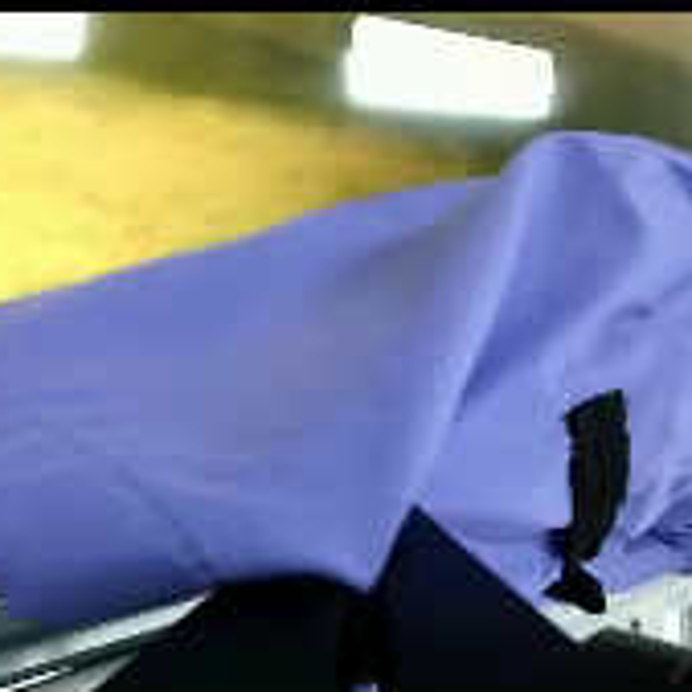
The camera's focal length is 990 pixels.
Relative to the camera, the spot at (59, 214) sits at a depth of forty-three centimetres.
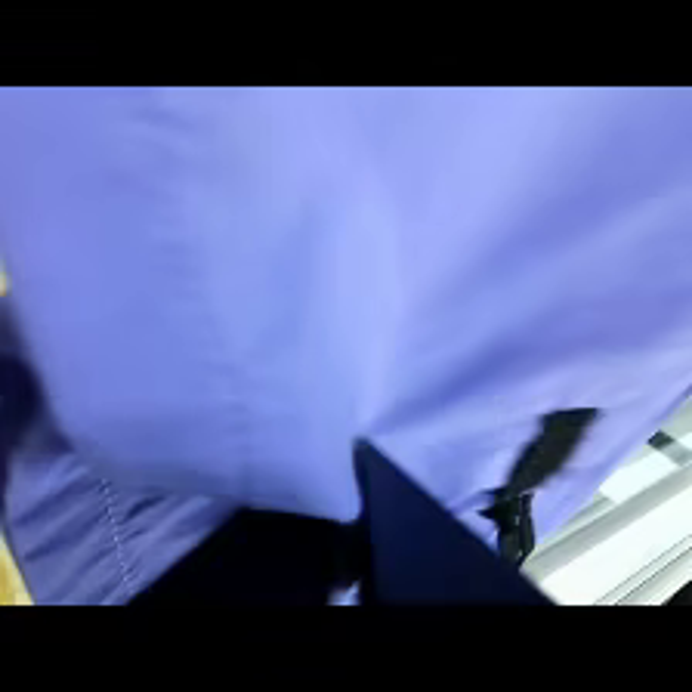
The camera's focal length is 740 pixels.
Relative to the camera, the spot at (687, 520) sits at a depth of forty-six centimetres.
